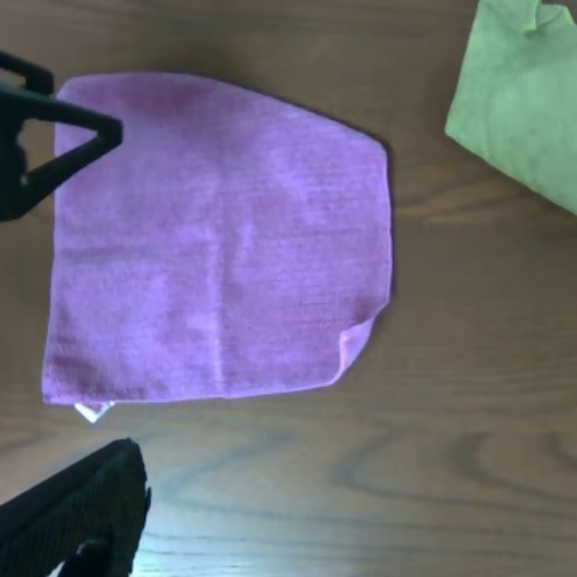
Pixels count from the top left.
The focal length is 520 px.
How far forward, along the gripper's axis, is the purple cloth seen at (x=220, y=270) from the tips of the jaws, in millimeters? About 337 millimeters, forward only.
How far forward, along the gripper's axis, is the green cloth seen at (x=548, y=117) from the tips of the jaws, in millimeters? About 401 millimeters, forward only.
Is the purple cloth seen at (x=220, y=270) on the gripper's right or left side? Confirmed: left.
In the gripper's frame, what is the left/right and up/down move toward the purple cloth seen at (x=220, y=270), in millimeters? Shift 125 millimeters to the left and 101 millimeters down.
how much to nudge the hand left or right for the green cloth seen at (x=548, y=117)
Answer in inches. Just about 6.2 inches to the right.
